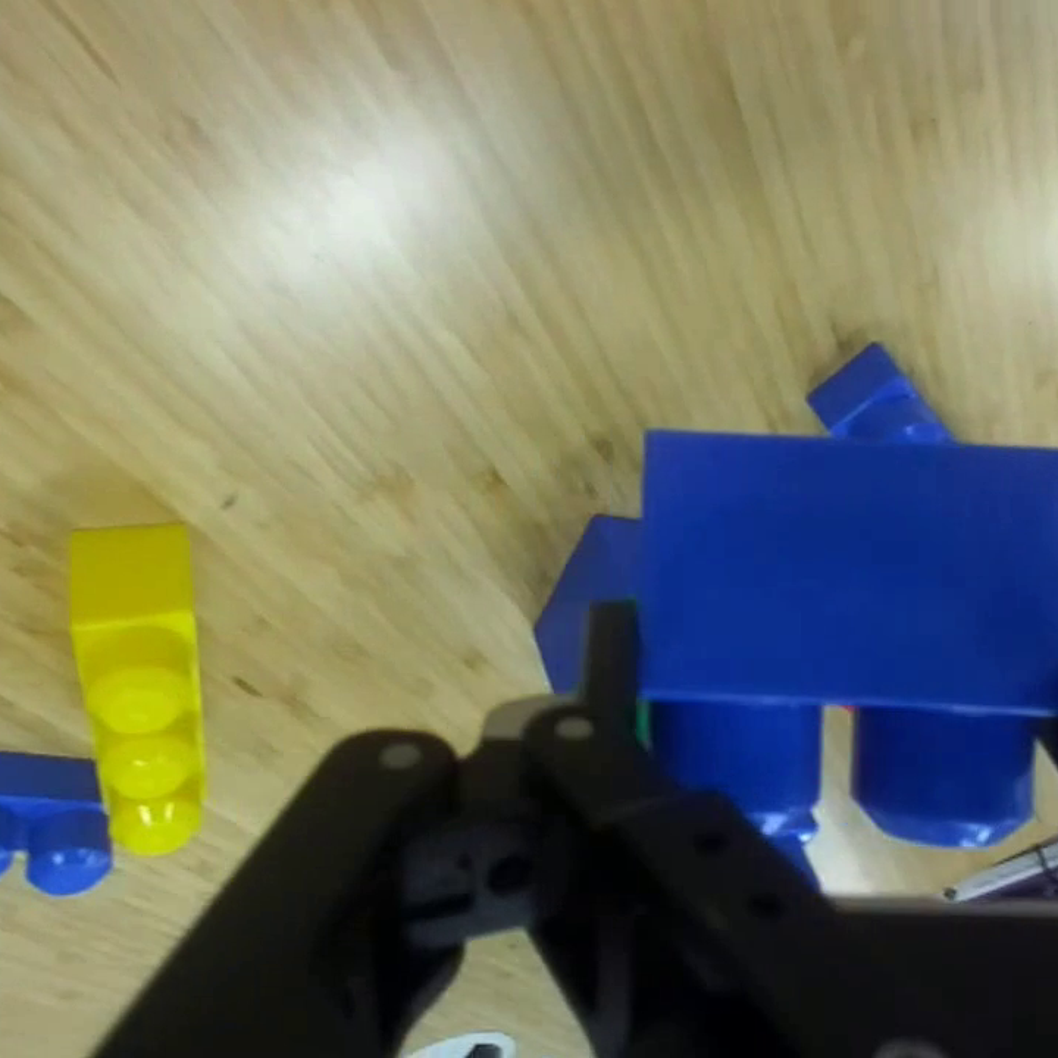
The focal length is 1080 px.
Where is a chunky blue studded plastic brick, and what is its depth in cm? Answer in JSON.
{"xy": [866, 567], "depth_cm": 14.9}
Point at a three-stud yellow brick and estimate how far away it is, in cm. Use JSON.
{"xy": [134, 592], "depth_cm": 30.6}
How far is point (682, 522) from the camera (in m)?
0.15
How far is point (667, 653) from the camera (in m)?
0.15
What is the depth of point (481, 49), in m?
0.26
